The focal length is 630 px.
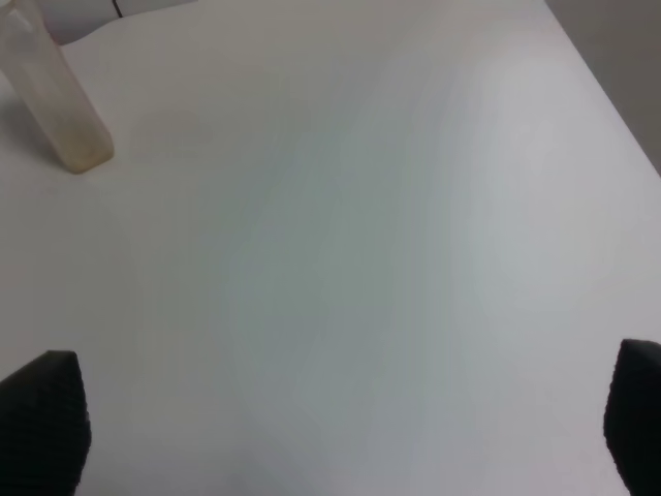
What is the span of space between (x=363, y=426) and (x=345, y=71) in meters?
0.343

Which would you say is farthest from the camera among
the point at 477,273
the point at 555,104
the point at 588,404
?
the point at 555,104

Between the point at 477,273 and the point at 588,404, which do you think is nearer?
the point at 588,404

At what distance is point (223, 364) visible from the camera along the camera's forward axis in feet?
1.321

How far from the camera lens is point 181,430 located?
0.377 m

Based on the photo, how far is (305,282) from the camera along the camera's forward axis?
437 mm

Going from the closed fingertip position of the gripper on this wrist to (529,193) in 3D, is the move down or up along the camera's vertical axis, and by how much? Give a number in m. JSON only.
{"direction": "up", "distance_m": 0.071}

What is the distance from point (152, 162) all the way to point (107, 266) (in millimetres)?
109

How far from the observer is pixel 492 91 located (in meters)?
0.545

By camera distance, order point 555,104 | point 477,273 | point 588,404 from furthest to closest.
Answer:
1. point 555,104
2. point 477,273
3. point 588,404

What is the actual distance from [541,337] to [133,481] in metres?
0.257

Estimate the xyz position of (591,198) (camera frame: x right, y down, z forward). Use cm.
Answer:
(18.7, -3.6, 46.0)

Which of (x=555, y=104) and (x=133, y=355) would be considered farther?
(x=555, y=104)

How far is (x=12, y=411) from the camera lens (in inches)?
3.69

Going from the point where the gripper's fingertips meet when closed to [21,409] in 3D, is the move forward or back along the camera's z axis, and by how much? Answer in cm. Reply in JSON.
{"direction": "back", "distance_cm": 2.5}

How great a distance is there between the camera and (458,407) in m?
0.370

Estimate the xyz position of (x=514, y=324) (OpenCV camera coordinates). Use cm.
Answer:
(11.5, 4.8, 40.0)

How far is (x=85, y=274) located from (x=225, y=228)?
0.105 m

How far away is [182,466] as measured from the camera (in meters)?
0.364

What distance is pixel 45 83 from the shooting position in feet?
1.563

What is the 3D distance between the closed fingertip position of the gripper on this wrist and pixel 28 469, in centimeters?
5.4

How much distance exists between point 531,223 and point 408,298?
0.355 ft

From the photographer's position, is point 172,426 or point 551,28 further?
point 551,28

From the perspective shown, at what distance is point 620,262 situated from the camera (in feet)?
1.386

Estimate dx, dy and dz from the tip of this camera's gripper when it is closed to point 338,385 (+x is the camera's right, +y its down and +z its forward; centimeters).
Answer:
(0.1, 5.4, 26.5)

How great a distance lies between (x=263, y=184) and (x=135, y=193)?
104 millimetres

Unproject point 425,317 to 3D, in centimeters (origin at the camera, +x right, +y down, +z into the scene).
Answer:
(6.0, 4.5, 41.0)
